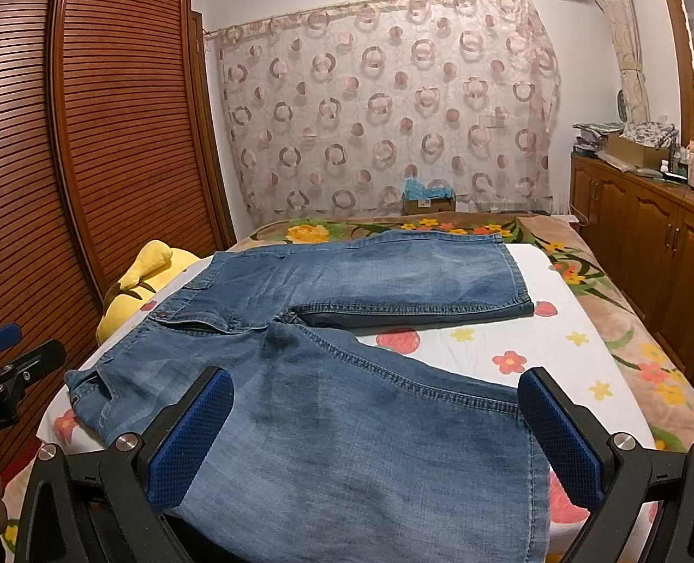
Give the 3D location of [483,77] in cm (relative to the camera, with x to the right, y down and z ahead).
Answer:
(80.1, -124.7, 170.8)

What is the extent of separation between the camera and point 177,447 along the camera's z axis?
0.08 meters

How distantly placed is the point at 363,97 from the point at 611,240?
1672mm

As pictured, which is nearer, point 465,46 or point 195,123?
point 195,123

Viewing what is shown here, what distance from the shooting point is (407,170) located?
6.724 ft

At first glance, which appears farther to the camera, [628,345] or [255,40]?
[255,40]

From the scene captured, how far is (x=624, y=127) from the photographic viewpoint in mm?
1312

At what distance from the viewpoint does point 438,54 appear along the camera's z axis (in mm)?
1713

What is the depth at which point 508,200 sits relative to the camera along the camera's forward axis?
1973 millimetres

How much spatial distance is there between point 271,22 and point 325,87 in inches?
26.03

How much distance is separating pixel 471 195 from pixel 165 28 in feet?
6.27

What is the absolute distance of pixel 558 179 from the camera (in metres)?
1.86

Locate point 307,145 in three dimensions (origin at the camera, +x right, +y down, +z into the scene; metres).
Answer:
(-0.265, -0.877, 2.113)

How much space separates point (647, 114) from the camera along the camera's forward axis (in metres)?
1.24

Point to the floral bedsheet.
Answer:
(570,355)

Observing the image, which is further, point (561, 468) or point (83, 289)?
point (83, 289)

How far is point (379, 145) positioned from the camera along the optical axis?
202.6 cm

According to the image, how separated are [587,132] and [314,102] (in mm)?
1731
